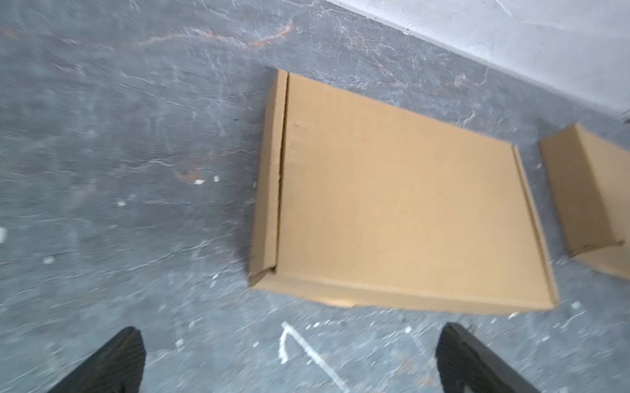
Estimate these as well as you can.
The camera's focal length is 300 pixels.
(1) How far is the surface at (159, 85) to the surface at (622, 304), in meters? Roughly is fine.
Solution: Approximately 0.60m
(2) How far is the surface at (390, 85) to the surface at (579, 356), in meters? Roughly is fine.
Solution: Approximately 0.35m
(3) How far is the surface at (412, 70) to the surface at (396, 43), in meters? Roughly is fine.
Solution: Approximately 0.04m
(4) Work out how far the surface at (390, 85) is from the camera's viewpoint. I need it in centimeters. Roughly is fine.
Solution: Approximately 39cm
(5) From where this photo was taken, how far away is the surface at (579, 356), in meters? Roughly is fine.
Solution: Approximately 0.36m
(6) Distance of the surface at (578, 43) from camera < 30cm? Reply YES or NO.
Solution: NO
